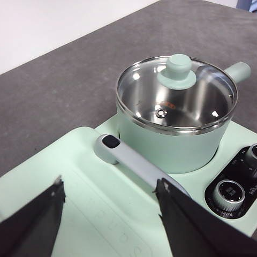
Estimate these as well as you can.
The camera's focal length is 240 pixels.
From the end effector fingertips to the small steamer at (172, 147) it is 18.8 cm.
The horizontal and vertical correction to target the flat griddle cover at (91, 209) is 2.4 cm left and 11.2 cm down.
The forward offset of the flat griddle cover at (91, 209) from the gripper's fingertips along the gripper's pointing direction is 12.2 cm.
